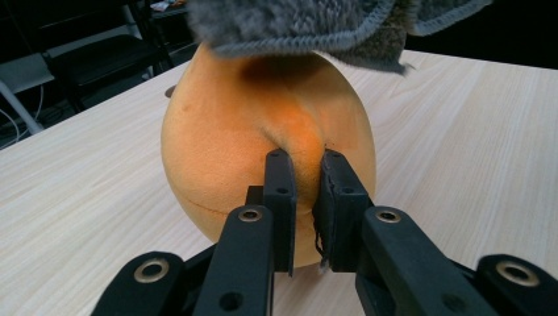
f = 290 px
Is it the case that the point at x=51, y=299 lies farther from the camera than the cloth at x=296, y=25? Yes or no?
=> yes
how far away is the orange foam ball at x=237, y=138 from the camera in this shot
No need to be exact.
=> 10 centimetres
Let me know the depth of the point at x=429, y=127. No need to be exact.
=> 28 centimetres
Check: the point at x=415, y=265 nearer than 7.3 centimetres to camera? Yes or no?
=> yes
